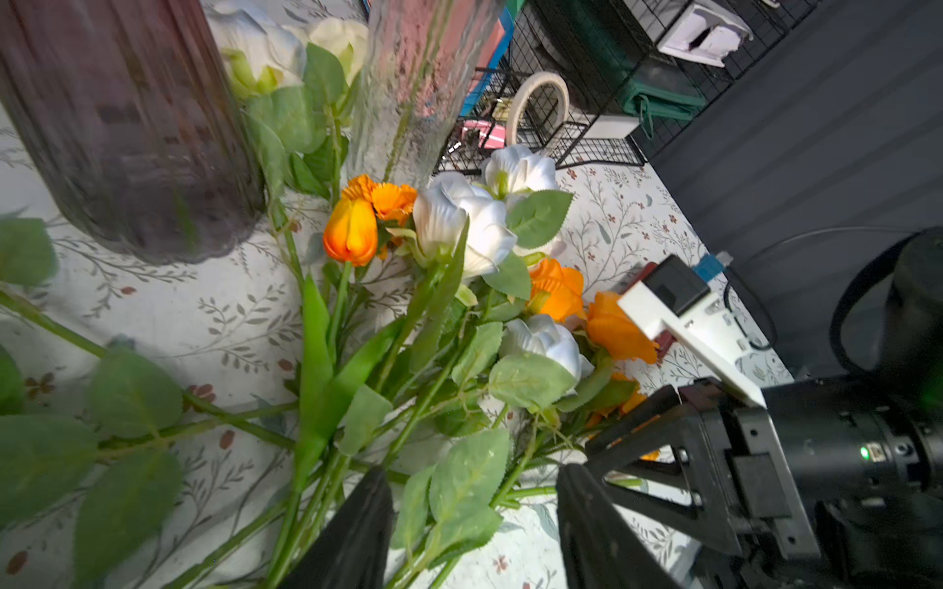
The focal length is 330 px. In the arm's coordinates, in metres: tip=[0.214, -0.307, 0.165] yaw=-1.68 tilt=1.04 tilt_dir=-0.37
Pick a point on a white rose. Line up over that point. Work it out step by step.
White rose: at (458, 225)
Going straight down, the gripper lands at: (377, 487)
Gap right in the picture ≈ 0.014 m
Gap up in the picture ≈ 0.131 m
Picture right, in the arm's axes = (cos(yaw), sin(yaw)) = (cos(-1.68), sin(-1.68)) = (-0.109, -0.994)
Picture up, in the arm's axes = (-sin(yaw), cos(yaw)) = (0.994, -0.109)
Move = gap right × picture right + gap up × picture up = 0.014 × (-0.109, -0.994) + 0.131 × (0.994, -0.109) = (0.129, -0.028) m
Goal = tip + move = (0.214, -0.307) + (0.129, -0.028) = (0.343, -0.335) m
Length of the move = √(0.129² + (-0.028)²) = 0.132 m
Lined up before moving (within 0.02 m)? 0.132 ≥ 0.02, so no
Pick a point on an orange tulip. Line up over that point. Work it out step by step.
Orange tulip: at (351, 231)
Going straight down, the gripper lands at: (377, 487)
Gap right in the picture ≈ -0.045 m
Gap up in the picture ≈ 0.135 m
Picture right, in the arm's axes = (cos(yaw), sin(yaw)) = (cos(-1.68), sin(-1.68)) = (-0.109, -0.994)
Picture up, in the arm's axes = (-sin(yaw), cos(yaw)) = (0.994, -0.109)
Move = gap right × picture right + gap up × picture up = -0.045 × (-0.109, -0.994) + 0.135 × (0.994, -0.109) = (0.139, 0.030) m
Goal = tip + move = (0.214, -0.307) + (0.139, 0.030) = (0.353, -0.277) m
Length of the move = √(0.139² + 0.030²) = 0.142 m
Lined up before moving (within 0.02 m)? 0.142 ≥ 0.02, so no
